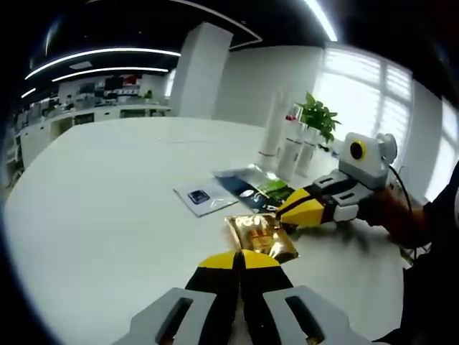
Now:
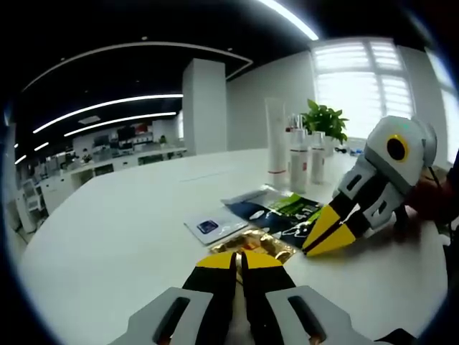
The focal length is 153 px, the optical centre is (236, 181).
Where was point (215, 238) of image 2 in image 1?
[207, 210]
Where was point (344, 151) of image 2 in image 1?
[326, 149]
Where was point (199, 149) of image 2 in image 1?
[184, 111]
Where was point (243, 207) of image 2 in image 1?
[233, 182]
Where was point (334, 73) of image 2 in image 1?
[340, 77]
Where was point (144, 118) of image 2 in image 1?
[135, 71]
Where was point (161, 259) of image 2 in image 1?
[152, 228]
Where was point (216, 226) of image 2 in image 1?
[208, 197]
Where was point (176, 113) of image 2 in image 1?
[168, 71]
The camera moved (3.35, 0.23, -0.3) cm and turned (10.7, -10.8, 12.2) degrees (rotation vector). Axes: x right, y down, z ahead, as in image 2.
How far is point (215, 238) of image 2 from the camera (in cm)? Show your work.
Match in image 1: (207, 210)
Lens distortion: small
Without the rotation = (207, 210) rotated by (-10.7, 10.8, -12.2) degrees = (245, 243)
Parallax in x = 245 - 215 = 30 px
Pixels from centre = 245 - 236 = 9 px
Depth = (focal length · move right - pixels from centre · move ahead) / parallax = (153 · 3.35 - 9 · (-0.3)) / 30 = (512.55 - (-2.7)) / 30 = 515.25 / 30 = 17.2 cm
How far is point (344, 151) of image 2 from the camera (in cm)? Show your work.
Match in image 1: (326, 149)
Lens distortion: too large to triangulate
Depth ≈ 111.4 cm
